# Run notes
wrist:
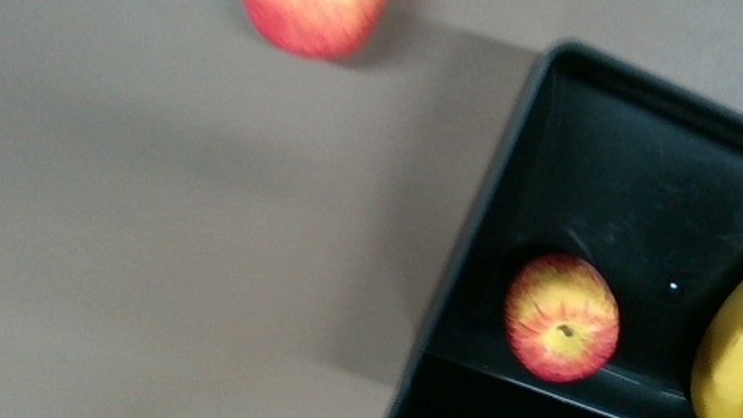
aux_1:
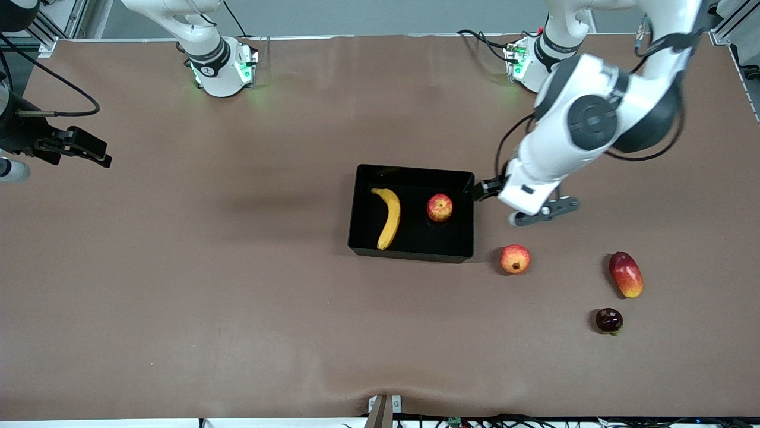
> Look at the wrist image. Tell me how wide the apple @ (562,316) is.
0.068 metres
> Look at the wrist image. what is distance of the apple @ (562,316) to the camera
0.366 metres
